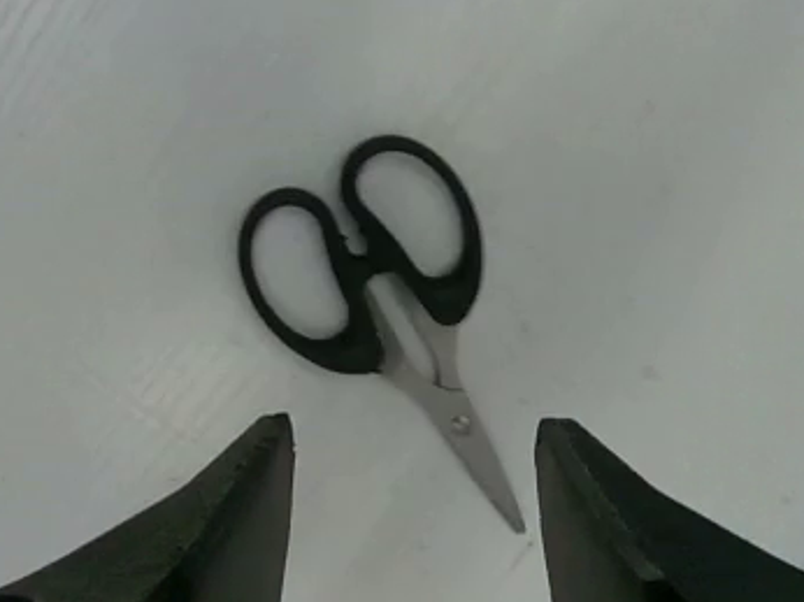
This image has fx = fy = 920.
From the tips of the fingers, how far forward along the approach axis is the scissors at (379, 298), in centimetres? 7.1cm
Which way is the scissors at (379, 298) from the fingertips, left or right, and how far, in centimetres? 0.9cm left
